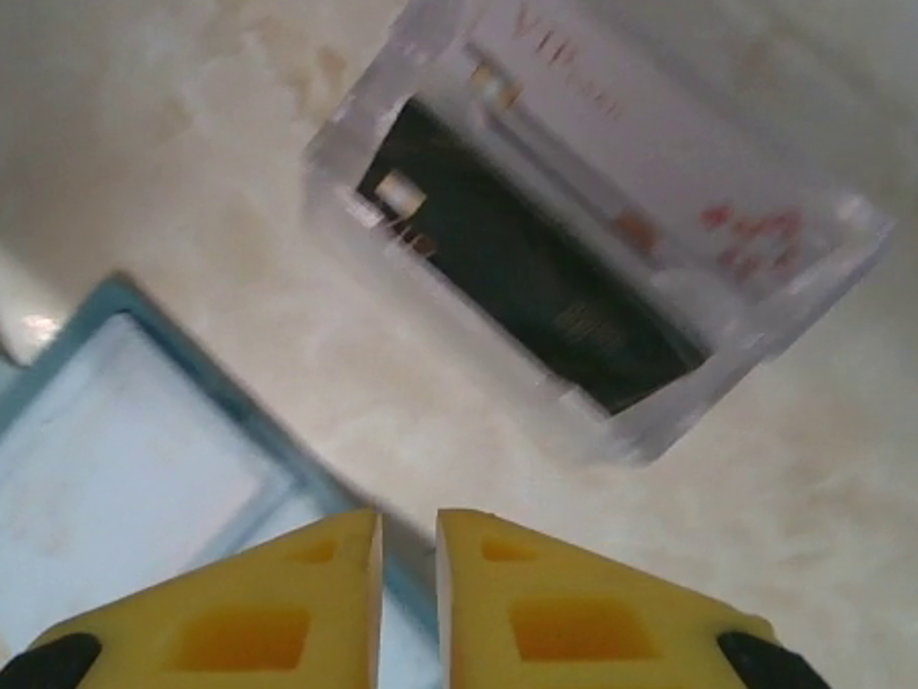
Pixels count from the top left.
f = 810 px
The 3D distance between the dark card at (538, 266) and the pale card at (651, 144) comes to 3.7 cm.
